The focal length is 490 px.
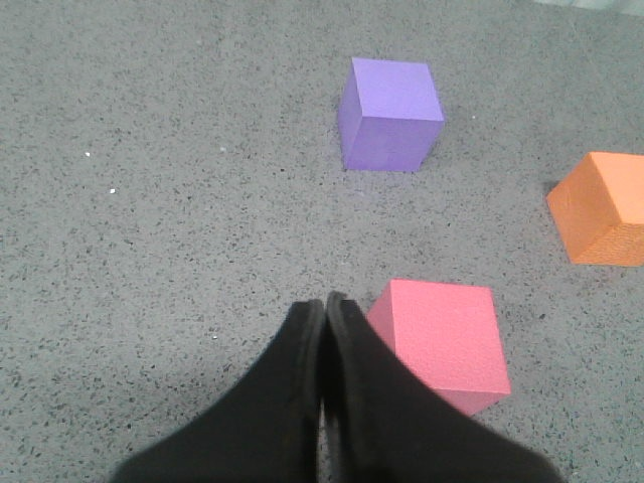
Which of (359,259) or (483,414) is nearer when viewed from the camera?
(483,414)

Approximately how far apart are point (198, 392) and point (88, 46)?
0.306m

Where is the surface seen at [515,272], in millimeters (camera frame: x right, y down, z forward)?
(142, 39, 364)

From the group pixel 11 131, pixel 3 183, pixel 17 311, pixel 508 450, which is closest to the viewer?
pixel 508 450

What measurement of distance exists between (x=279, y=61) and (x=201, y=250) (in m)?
0.205

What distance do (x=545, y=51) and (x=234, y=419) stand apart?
0.561 m

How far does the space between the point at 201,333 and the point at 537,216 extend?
27.4cm

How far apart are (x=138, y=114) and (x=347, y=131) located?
16.4cm

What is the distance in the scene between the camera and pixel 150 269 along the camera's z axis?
0.317 m

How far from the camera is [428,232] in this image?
14.57 inches

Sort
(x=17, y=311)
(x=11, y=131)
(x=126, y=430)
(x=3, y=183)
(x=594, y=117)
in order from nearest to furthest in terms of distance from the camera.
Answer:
1. (x=126, y=430)
2. (x=17, y=311)
3. (x=3, y=183)
4. (x=11, y=131)
5. (x=594, y=117)

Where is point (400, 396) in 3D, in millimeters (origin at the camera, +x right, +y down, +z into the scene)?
(12, 27, 75)

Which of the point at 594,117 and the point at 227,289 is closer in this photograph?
the point at 227,289

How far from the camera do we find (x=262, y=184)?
0.369 m

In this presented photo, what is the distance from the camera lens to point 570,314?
352mm

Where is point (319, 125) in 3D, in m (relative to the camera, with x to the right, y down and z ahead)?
(-0.003, -0.079, 0.413)

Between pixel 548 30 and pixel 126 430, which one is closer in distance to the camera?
pixel 126 430

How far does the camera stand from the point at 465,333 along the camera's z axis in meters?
0.265

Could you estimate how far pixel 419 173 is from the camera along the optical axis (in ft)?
1.318

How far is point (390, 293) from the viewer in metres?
0.272

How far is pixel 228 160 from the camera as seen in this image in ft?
1.235

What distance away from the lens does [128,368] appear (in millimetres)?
282

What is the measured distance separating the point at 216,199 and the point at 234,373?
125mm
